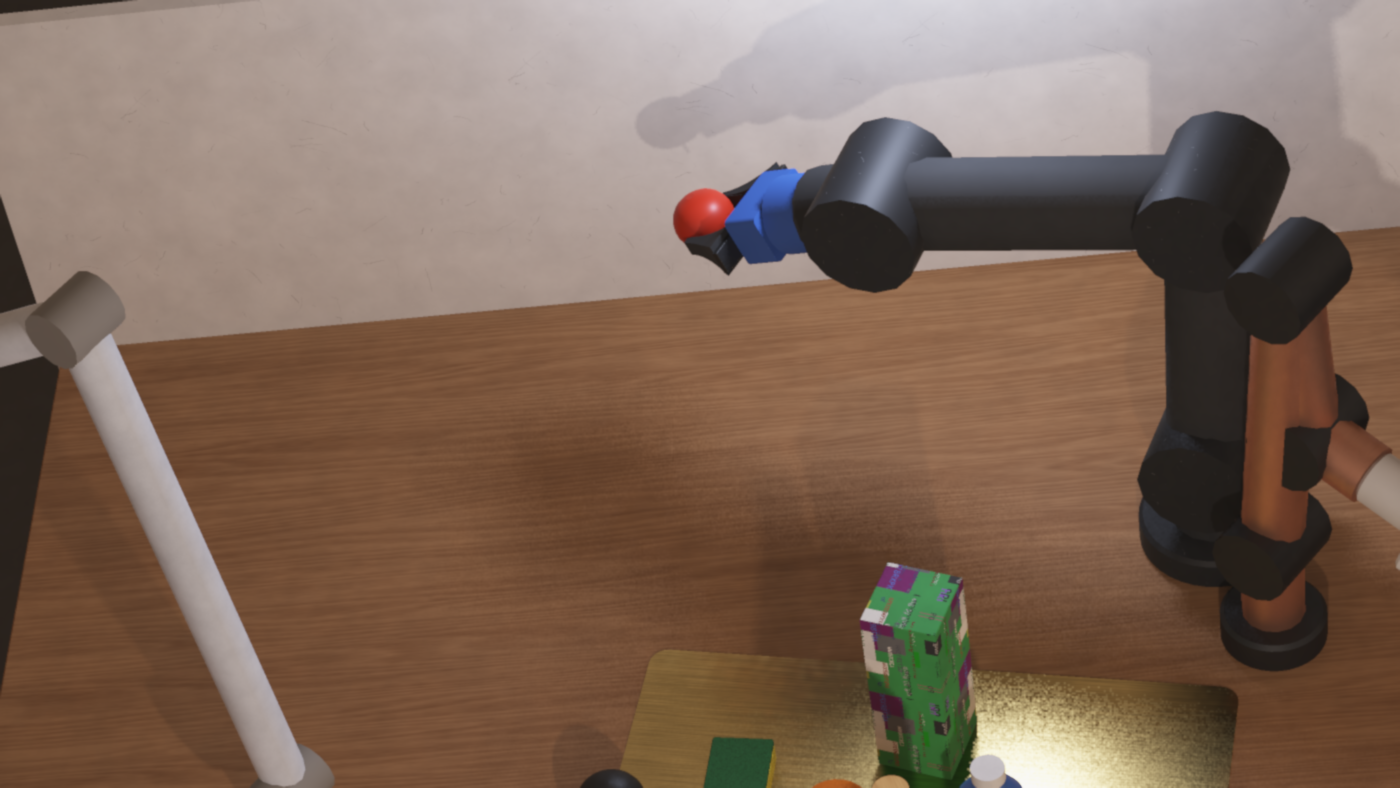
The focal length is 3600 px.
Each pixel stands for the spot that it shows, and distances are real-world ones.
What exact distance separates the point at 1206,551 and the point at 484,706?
0.70 metres

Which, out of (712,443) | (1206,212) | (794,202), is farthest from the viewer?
(712,443)

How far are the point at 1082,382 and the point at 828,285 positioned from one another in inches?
12.18

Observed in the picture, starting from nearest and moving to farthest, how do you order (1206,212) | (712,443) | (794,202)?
(1206,212)
(794,202)
(712,443)

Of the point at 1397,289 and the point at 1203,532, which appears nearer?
the point at 1203,532

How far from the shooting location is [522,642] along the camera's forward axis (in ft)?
11.34

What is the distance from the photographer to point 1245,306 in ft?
9.90

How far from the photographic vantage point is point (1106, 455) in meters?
3.54

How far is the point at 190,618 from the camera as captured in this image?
3057mm

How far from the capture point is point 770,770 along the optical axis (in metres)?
3.28

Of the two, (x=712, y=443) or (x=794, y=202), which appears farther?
(x=712, y=443)

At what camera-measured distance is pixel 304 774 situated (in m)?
3.19

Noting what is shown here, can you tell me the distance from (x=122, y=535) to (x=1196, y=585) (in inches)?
42.38

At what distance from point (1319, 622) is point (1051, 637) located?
0.25m

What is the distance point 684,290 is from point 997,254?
13.00 inches

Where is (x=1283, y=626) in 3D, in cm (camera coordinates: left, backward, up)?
(-53.5, -330.1, -21.3)

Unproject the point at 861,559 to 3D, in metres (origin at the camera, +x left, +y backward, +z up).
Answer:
(-0.156, -3.482, -0.160)

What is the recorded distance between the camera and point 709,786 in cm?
326.2

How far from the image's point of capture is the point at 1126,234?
3.15 metres

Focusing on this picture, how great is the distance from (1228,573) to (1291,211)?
586 millimetres

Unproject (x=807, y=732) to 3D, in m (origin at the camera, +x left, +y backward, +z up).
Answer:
(-0.099, -3.330, -0.313)

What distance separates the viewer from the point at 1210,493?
3.32 metres
